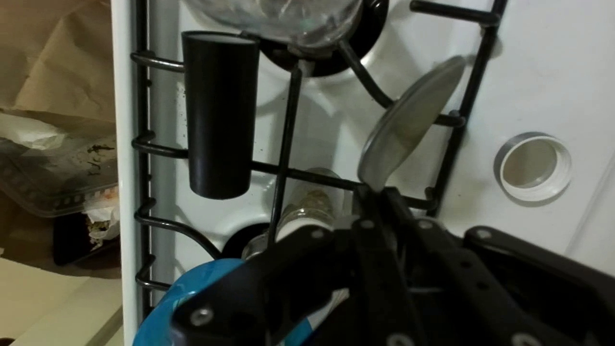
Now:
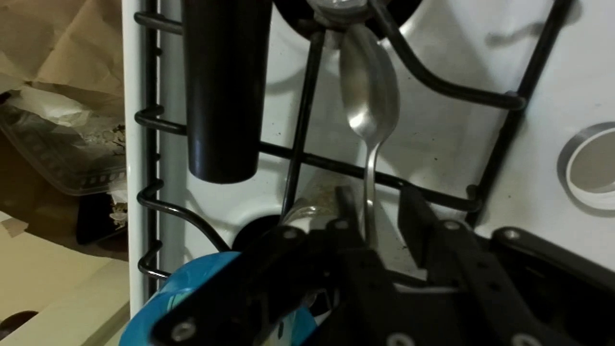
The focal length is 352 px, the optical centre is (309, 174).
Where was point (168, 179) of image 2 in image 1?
[159, 197]
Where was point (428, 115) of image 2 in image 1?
hidden
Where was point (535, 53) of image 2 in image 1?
[471, 79]
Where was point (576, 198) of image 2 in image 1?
[509, 194]
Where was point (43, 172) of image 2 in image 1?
[14, 196]
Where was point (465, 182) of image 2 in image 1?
[423, 185]
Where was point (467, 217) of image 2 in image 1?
[426, 214]
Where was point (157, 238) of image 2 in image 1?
[150, 252]
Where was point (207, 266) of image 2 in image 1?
[207, 272]
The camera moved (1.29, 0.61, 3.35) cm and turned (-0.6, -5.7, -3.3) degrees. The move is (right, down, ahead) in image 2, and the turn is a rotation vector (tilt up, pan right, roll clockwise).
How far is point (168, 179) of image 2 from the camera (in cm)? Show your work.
Same point in image 1: (159, 197)
Lens distortion: small
Corrected for the turn = (159, 197) rotated by (0.6, 5.7, 3.3) degrees = (198, 185)
Parallax in x = 198 - 168 = 30 px
Pixels from centre = 198 - 309 = -111 px
Depth = (focal length * move right - pixels from centre * move ahead) / parallax = (352 * 1.29 - (-111) * 3.35) / 30 = (454.08 - (-371.85)) / 30 = 825.93 / 30 = 27.5 cm
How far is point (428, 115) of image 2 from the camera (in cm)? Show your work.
Same point in image 1: hidden, so can't triangulate
Depth by eye ≈ 22.3 cm
